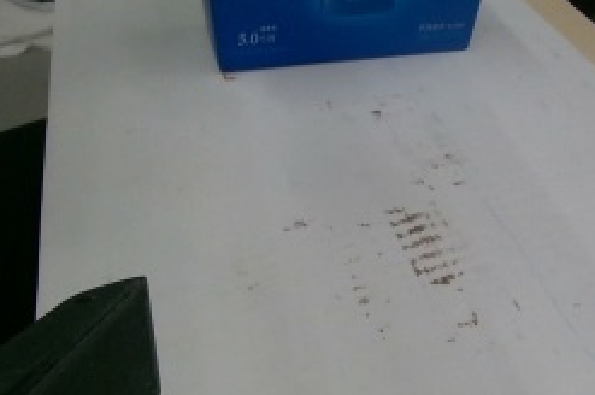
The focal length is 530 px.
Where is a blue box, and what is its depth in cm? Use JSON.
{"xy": [287, 20], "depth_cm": 44.3}
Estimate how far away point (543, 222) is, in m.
0.373
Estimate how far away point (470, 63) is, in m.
0.505
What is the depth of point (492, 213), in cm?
37.5
